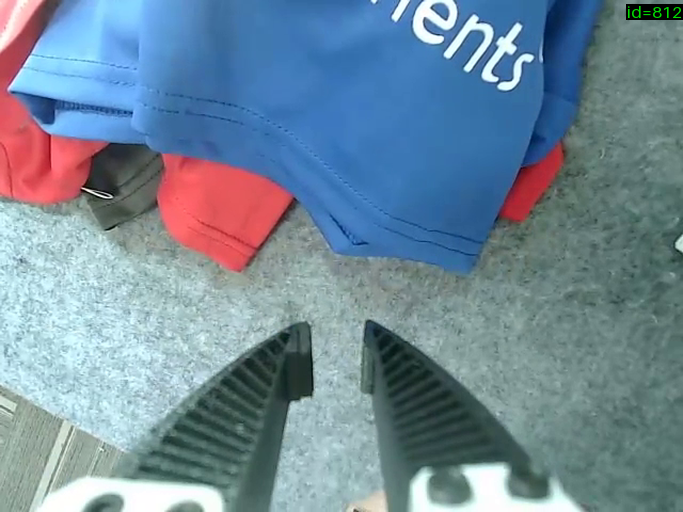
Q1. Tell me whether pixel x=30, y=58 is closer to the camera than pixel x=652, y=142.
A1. Yes

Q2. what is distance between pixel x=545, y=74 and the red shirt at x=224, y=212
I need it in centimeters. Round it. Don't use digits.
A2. Fifteen centimetres

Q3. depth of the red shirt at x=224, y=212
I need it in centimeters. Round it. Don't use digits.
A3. Twenty-three centimetres

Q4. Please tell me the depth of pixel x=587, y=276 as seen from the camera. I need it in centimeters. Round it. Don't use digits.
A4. Twenty-four centimetres

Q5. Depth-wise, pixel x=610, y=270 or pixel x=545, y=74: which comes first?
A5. Pixel x=545, y=74

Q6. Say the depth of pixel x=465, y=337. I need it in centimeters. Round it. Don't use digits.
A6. Twenty-five centimetres

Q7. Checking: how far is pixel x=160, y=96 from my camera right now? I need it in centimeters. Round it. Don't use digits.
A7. Seventeen centimetres

